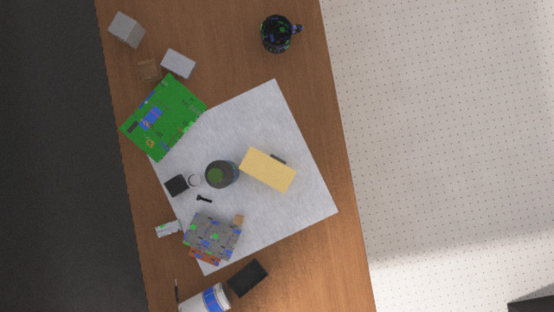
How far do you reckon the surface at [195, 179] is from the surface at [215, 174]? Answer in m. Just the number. 0.207
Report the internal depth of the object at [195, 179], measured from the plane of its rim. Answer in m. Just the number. 0.018
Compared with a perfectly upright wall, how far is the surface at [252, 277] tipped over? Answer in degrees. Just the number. 89
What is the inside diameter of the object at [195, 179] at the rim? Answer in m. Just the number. 0.031
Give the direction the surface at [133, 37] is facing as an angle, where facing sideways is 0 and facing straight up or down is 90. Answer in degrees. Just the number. 0
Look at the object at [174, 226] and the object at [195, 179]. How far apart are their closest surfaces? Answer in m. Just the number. 0.089
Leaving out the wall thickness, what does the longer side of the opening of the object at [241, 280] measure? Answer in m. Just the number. 0.089
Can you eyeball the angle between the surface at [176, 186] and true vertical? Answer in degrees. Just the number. 90
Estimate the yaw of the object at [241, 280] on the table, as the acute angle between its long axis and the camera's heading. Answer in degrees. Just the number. 51
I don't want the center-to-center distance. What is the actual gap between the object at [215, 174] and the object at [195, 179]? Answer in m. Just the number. 0.032
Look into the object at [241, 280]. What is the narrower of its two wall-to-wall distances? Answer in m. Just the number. 0.049
